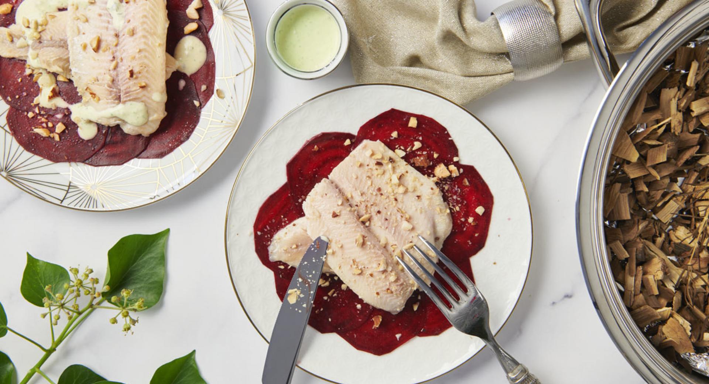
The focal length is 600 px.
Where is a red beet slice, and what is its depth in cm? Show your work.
Pixel: (410, 135)
Edges: (365, 122), (457, 155)
Size in pixels = √((457 − 365)² + (155 − 122)²) = 98 px
True size ≈ 7.0 cm
Distance = focal length × true size ÷ size in pixels = 600 × 7.0 ÷ 98 = 42.9 cm
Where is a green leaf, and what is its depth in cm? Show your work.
Pixel: (137, 267)
Edges: (121, 301), (150, 235)
Size in pixels = √((150 − 121)² + (301 − 235)²) = 72 px
True size ≈ 5.4 cm
Distance = focal length × true size ÷ size in pixels = 600 × 5.4 ÷ 72 = 45.0 cm
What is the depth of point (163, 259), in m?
0.45
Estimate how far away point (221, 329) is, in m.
0.45
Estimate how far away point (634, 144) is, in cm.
37.2
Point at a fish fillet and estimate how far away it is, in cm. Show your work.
Pixel: (355, 249)
Edges: (311, 191), (400, 310)
Size in pixels = √((400 − 311)² + (310 − 191)²) = 149 px
True size ≈ 10.2 cm
Distance = focal length × true size ÷ size in pixels = 600 × 10.2 ÷ 149 = 41.1 cm
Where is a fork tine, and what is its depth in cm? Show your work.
Pixel: (432, 279)
Edges: (404, 249), (455, 304)
Size in pixels = √((455 − 404)² + (304 − 249)²) = 75 px
True size ≈ 5.0 cm
Distance = focal length × true size ÷ size in pixels = 600 × 5.0 ÷ 75 = 40.0 cm
